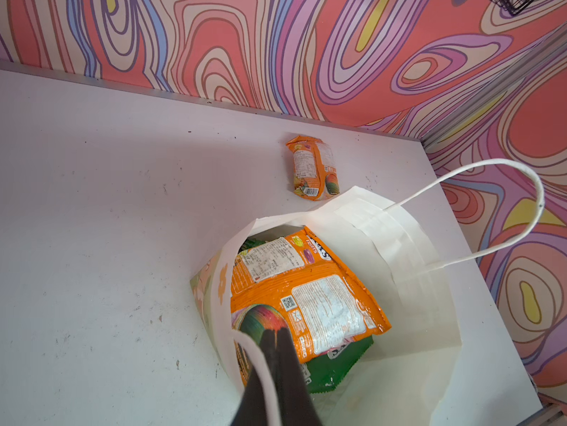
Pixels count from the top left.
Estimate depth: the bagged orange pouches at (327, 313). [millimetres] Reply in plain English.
Seen from the camera, the bagged orange pouches at (327, 313) lies at a depth of 220 millimetres.
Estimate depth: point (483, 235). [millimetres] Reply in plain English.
Seen from the camera, point (483, 235) lies at a depth of 739 millimetres.
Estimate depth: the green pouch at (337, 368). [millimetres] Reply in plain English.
Seen from the camera, the green pouch at (337, 368) lies at a depth of 244 millimetres.
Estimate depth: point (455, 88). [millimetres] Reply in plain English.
Seen from the camera, point (455, 88) lies at a depth of 701 millimetres.
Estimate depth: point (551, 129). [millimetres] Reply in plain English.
Seen from the camera, point (551, 129) lies at a depth of 615 millimetres.
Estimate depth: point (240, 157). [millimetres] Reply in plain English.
Seen from the camera, point (240, 157) lies at a depth of 510 millimetres.
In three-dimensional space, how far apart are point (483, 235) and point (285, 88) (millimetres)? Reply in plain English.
The distance from point (483, 235) to point (285, 88) is 700 millimetres.
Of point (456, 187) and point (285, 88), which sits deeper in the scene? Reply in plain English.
Of point (456, 187) and point (285, 88), the one farther from the camera is point (456, 187).
